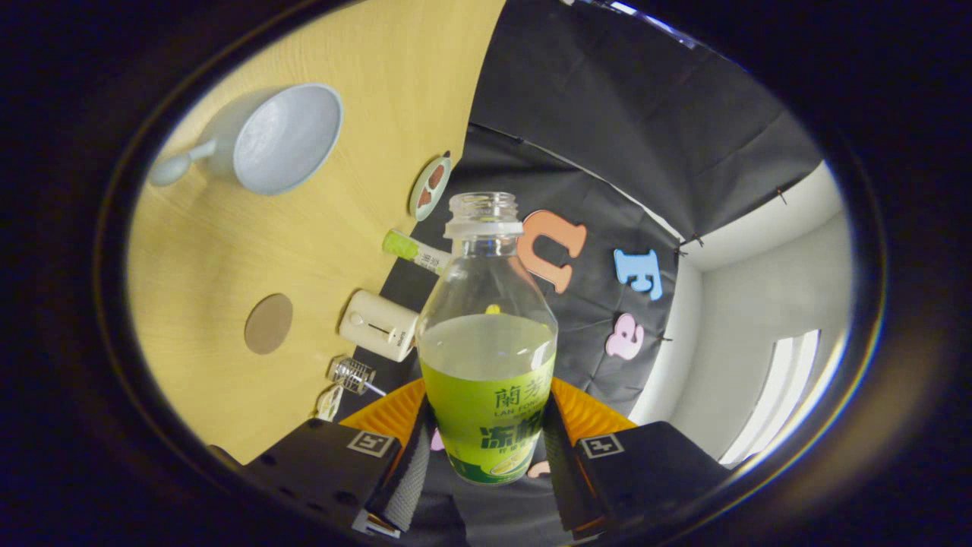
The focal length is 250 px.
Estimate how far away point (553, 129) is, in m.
0.815
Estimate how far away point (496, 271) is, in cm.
9.8
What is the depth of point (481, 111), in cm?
80.3
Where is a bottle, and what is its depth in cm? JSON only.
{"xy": [487, 324], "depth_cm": 9.1}
